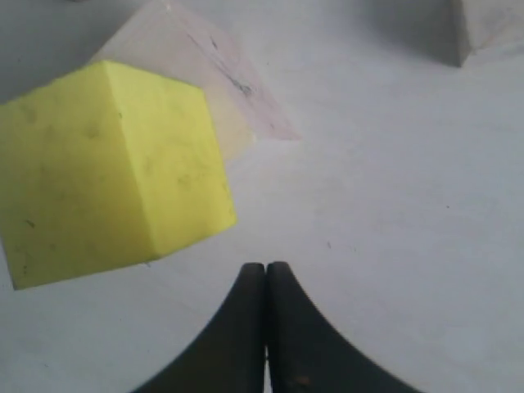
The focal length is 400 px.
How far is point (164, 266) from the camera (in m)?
0.28
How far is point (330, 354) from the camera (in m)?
0.07
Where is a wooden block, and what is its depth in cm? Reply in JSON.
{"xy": [113, 182], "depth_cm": 12.1}
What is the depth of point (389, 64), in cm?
22.2
